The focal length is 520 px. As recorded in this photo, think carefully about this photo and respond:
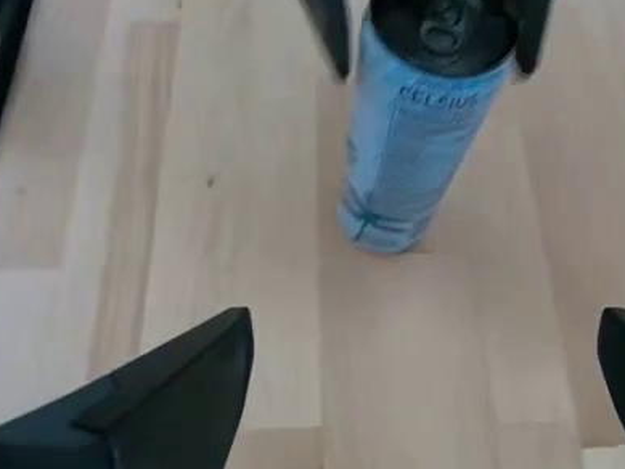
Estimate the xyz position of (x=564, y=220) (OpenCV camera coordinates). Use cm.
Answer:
(16.0, -0.9, 31.0)

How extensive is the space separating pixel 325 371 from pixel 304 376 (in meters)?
0.011

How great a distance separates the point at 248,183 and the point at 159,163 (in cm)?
5.5

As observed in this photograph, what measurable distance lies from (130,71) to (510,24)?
0.875 feet

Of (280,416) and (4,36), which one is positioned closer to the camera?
(280,416)

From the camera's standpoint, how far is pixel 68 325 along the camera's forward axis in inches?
11.46

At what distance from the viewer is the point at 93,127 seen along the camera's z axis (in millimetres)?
342

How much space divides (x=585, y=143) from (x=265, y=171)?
21.5 cm

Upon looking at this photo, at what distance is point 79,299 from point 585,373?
0.280 meters

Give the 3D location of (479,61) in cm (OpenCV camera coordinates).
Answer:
(5.5, -5.7, 16.6)

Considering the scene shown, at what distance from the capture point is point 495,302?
289 mm

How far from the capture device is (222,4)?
15.13 inches

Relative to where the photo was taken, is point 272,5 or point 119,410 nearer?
point 119,410

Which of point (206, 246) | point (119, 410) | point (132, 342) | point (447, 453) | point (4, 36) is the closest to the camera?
point (119, 410)

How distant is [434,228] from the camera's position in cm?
30.9

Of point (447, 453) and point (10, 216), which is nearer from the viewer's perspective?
point (447, 453)

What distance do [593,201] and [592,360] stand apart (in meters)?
0.105

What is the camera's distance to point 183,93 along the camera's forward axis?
0.352 m

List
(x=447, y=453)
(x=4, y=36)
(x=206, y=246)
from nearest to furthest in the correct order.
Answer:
(x=447, y=453), (x=206, y=246), (x=4, y=36)

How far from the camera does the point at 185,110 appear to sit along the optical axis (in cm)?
34.7

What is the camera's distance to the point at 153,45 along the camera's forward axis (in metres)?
0.369

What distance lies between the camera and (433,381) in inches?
10.74

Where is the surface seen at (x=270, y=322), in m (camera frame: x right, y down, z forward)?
(-0.022, 0.048, 0.289)
